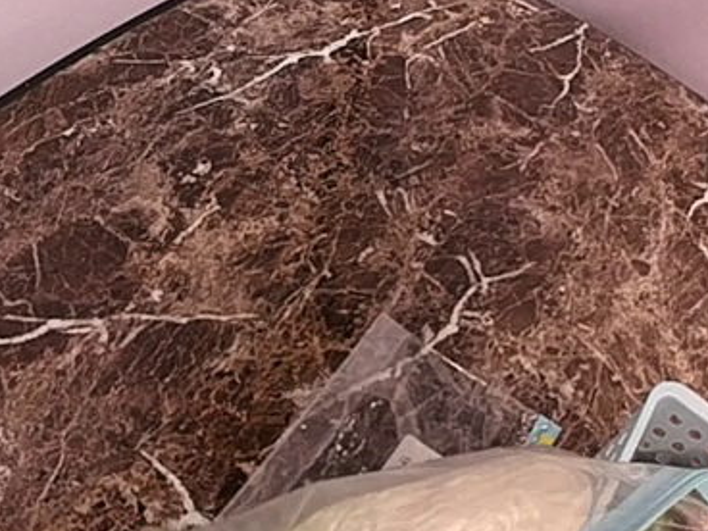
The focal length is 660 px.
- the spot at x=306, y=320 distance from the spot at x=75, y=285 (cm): 14.5
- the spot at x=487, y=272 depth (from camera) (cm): 44.0
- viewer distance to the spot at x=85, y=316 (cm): 37.3
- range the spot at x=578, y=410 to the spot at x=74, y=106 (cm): 42.4
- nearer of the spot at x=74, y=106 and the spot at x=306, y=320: spot at x=306, y=320
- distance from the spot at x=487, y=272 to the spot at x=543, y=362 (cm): 7.3
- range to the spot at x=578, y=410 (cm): 39.0
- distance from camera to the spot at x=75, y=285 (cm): 38.3
